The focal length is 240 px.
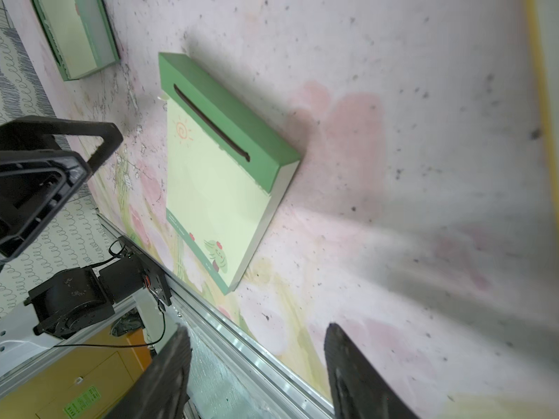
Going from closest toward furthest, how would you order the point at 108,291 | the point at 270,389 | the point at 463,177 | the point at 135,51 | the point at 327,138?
1. the point at 463,177
2. the point at 327,138
3. the point at 135,51
4. the point at 270,389
5. the point at 108,291

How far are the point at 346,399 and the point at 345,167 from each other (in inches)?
3.06

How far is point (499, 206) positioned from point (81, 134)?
0.248 m

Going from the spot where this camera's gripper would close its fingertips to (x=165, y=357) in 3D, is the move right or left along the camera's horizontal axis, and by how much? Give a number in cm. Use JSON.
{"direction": "left", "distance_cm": 2.7}

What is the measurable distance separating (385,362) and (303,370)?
8.2 cm

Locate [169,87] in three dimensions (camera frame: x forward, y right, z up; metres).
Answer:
(0.124, -0.061, 0.063)

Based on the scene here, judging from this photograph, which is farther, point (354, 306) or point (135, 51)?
point (135, 51)

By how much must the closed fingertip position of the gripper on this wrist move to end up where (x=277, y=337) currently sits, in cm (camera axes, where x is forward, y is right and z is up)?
(9.9, 0.7, -4.8)

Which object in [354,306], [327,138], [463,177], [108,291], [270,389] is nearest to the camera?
[463,177]

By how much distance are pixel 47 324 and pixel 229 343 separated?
25.8 centimetres

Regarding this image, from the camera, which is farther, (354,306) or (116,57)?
(116,57)

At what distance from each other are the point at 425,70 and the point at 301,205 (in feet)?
0.224

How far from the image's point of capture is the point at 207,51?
0.393 feet

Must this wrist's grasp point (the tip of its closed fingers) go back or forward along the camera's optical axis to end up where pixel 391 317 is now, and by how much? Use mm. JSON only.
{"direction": "forward", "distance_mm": 19}

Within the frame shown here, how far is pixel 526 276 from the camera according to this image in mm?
78

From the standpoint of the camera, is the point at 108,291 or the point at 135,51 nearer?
the point at 135,51

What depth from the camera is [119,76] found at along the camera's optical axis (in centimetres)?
19.6

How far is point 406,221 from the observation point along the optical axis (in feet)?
0.303

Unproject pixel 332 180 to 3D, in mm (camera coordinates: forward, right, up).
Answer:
(105, 22, 12)

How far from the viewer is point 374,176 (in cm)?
9.3

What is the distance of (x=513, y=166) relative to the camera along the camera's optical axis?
0.069m

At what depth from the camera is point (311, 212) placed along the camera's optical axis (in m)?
0.119

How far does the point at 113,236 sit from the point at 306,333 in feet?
1.862

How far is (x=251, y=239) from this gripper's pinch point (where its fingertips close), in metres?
0.056

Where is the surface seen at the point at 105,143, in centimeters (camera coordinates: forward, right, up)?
(17.9, -14.4, 5.1)

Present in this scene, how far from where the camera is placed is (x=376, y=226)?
0.101 meters

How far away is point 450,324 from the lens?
3.87 inches
